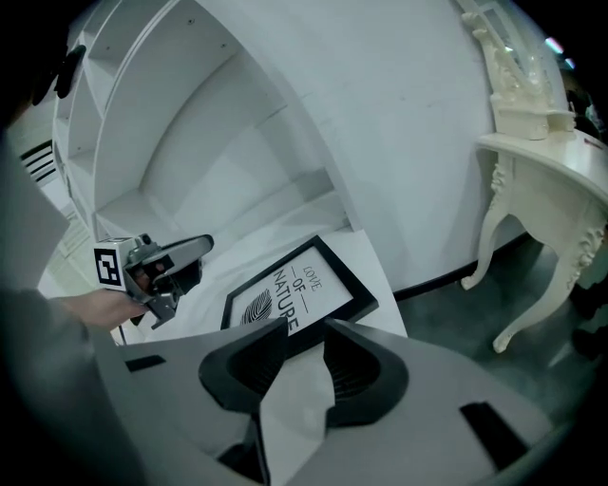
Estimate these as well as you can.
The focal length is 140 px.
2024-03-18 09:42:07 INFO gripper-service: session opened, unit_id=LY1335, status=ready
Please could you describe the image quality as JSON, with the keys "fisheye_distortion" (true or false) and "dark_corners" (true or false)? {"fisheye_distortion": true, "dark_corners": true}
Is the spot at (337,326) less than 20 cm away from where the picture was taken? Yes
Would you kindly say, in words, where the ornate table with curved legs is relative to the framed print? The ornate table is to the right of the framed print.
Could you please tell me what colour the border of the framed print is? The border of the framed print is black.
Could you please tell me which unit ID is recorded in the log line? LY1335
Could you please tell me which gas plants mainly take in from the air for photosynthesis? Carbon dioxide
